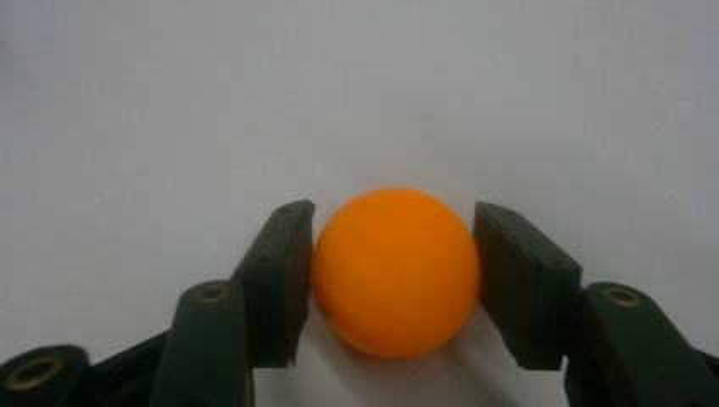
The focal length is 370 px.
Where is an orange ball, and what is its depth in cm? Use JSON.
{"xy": [395, 258], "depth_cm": 7.5}
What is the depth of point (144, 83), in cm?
15.7
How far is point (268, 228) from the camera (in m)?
0.083
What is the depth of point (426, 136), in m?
0.143
